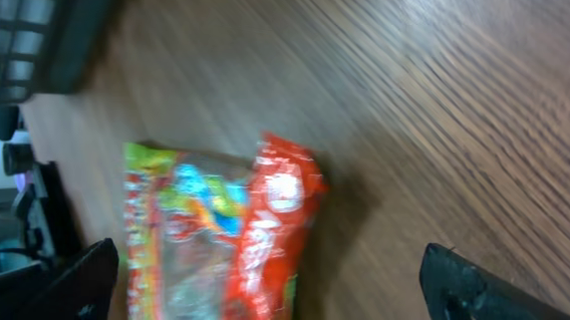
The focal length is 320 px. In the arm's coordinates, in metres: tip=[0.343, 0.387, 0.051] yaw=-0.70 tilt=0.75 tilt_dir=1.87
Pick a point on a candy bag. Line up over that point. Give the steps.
Candy bag: pixel (286, 186)
Where the gripper would land: (356, 211)
Gap right in the picture ≈ -0.014 m
Gap up in the picture ≈ 0.015 m
Picture right, in the arm's axes = (cos(yaw), sin(yaw)) = (cos(-0.70), sin(-0.70)) = (0.765, -0.644)
Picture up, in the arm's axes = (-sin(yaw), cos(yaw)) = (0.644, 0.765)
Move = gap right × picture right + gap up × picture up = -0.014 × (0.765, -0.644) + 0.015 × (0.644, 0.765) = (-0.001, 0.020) m
New position = tip + move = (0.343, 0.387) + (-0.001, 0.020) = (0.342, 0.407) m
Distance to move = √((-0.001)² + 0.020²) = 0.02002 m
Lined up before moving (within 0.02 m)? 0.02002 ≥ 0.02, so no
